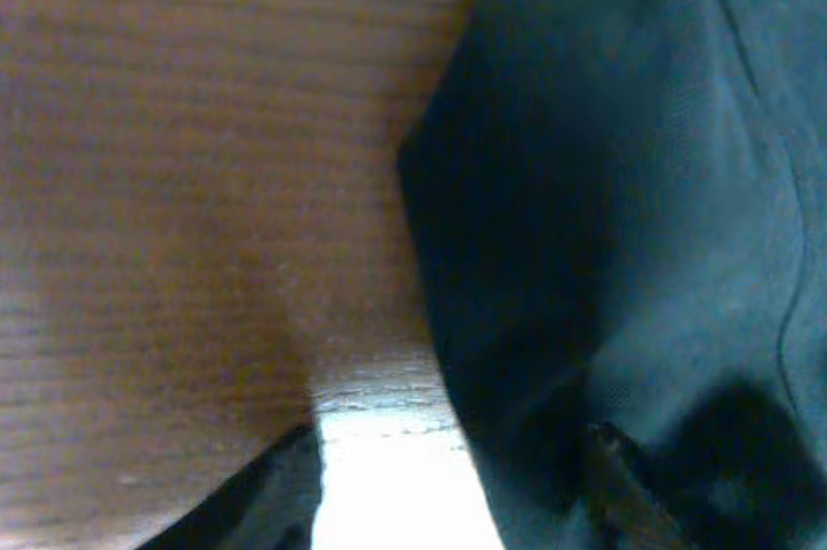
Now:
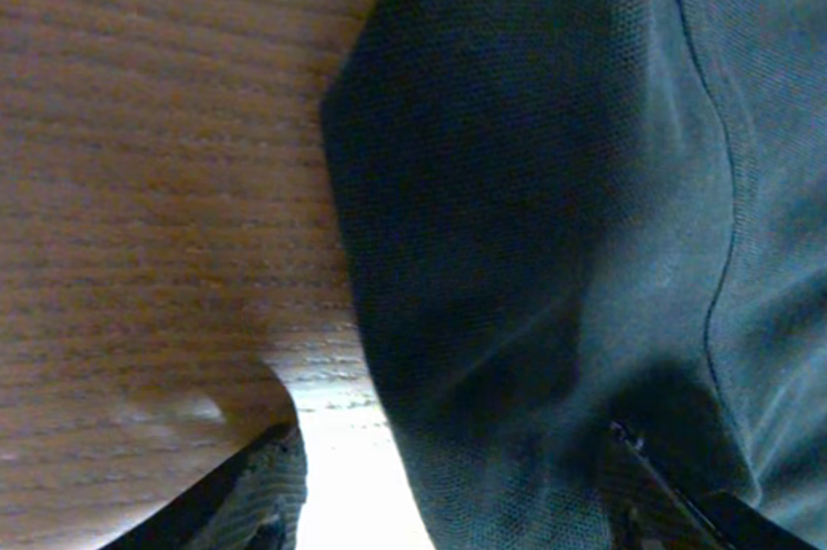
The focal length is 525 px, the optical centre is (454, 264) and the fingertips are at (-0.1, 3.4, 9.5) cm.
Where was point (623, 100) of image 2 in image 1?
[687, 131]
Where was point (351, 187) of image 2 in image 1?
[424, 225]
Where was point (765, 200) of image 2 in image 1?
out of view
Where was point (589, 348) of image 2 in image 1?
[661, 370]
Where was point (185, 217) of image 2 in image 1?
[274, 261]
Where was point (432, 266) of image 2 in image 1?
[508, 297]
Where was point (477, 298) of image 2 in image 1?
[550, 326]
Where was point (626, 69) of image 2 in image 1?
[690, 101]
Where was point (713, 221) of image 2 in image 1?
[784, 238]
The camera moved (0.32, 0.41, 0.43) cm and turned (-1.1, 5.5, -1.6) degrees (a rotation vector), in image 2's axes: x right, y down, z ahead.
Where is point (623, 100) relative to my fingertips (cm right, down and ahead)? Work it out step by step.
Match in image 1: (687, 131)
Lens distortion: small
With the camera's turn undone = (687, 131) rotated by (1.1, -5.5, 1.6) degrees = (634, 131)
Parallax in y = 131 - 100 = 31 px
Pixels from centre = 131 - 264 = -133 px
Depth = (focal length * move down - pixels from centre * move ahead) / parallax = (525 * 0.41 - (-133) * 0.43) / 31 = (215.25 - (-57.19)) / 31 = 272.44 / 31 = 8.8 cm
Right of the camera = (x - centre x) * depth / focal length = (623 - 454) * 8.8 / 525 = 2.8 cm
Down from the camera = (y - centre y) * depth / focal length = (100 - 264) * 8.8 / 525 = -2.7 cm
Offset = (right, down, depth) - fingertips = (2.8, -2.7, 8.8) - (-0.1, 3.4, 9.5) = (2.9, -6.1, -0.7) cm
If I closed now, would that point be between the fingertips? no
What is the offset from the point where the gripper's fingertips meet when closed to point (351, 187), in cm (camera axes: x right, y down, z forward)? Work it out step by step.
Match in image 1: (424, 225)
Lens distortion: small
With the camera's turn undone = (424, 225) rotated by (1.1, -5.5, 1.6) degrees = (374, 213)
Parallax in y = 213 - 187 = 26 px
Pixels from centre = 213 - 264 = -51 px
Depth = (focal length * move down - pixels from centre * move ahead) / parallax = (525 * 0.41 - (-51) * 0.43) / 26 = (215.25 - (-21.93)) / 26 = 237.18 / 26 = 9.1 cm
Right of the camera = (x - centre x) * depth / focal length = (351 - 454) * 9.1 / 525 = -1.8 cm
Down from the camera = (y - centre y) * depth / focal length = (187 - 264) * 9.1 / 525 = -1.3 cm
Offset = (right, down, depth) - fingertips = (-1.8, -1.3, 9.1) - (-0.1, 3.4, 9.5) = (-1.7, -4.7, -0.4) cm
If I closed now, would that point be between the fingertips? no
